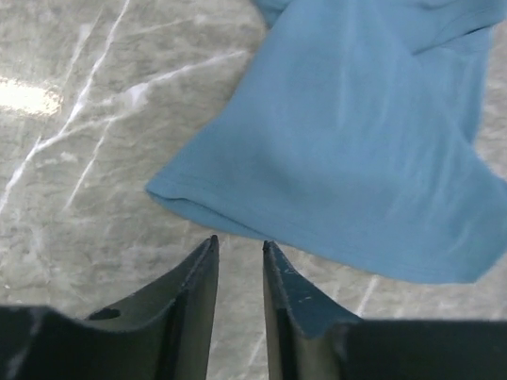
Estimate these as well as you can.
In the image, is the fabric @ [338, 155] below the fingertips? no
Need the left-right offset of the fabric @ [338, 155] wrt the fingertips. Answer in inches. right by 2.7 inches
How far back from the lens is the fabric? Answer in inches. 11.1 inches
